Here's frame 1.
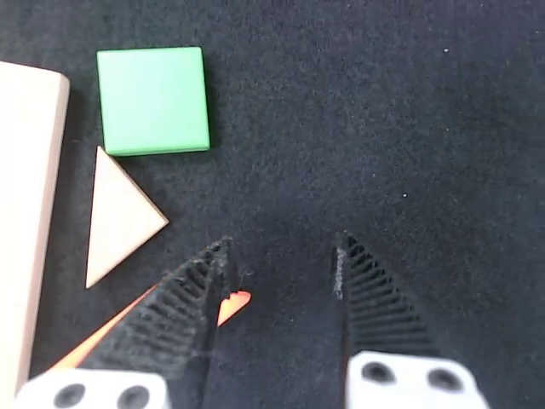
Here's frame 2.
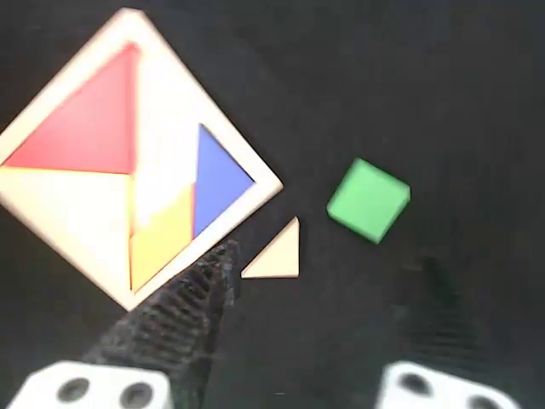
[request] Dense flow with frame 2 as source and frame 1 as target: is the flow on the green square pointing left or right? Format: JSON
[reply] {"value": "left"}
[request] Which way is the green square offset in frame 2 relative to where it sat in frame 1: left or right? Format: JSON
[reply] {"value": "right"}
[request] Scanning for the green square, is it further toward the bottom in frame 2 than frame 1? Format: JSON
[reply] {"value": "yes"}
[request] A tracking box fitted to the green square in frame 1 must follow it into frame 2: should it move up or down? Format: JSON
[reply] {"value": "down"}
